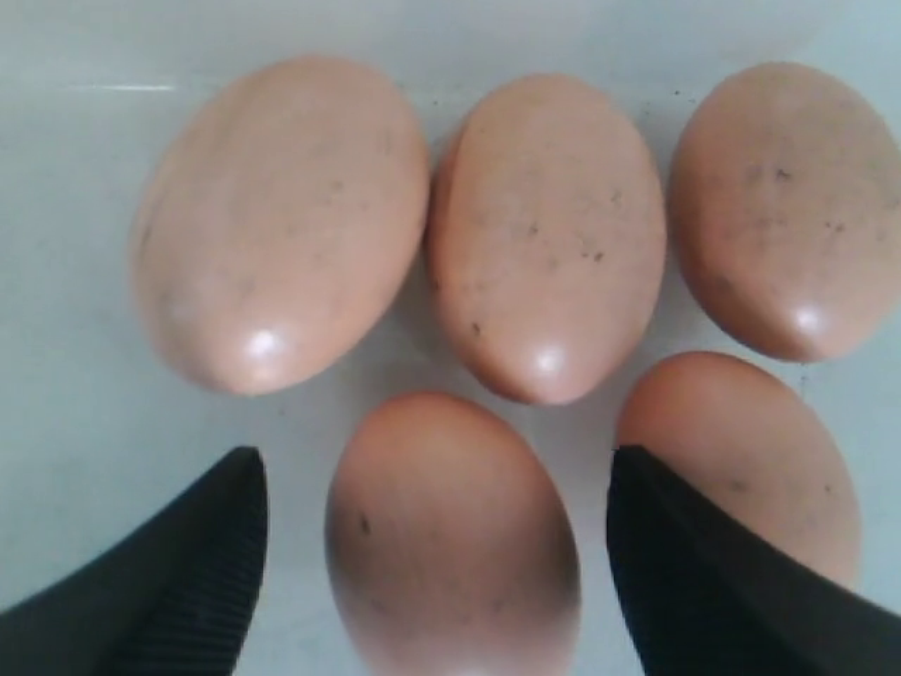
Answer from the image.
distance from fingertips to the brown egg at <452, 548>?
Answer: 1.8 centimeters
